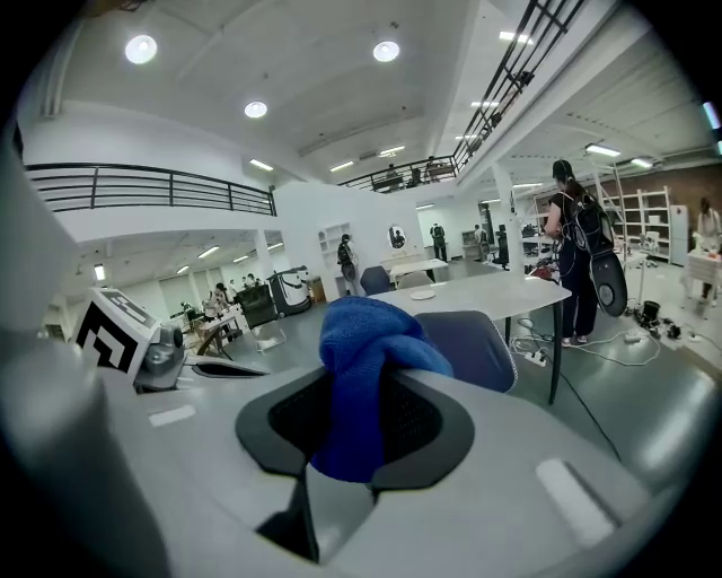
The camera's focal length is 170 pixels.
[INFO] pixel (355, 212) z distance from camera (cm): 406
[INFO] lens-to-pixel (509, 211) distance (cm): 255
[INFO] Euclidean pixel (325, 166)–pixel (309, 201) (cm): 460
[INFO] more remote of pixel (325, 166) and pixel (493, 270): pixel (325, 166)
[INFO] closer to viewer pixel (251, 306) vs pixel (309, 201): pixel (251, 306)
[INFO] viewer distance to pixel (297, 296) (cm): 388
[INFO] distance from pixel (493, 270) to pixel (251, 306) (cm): 517
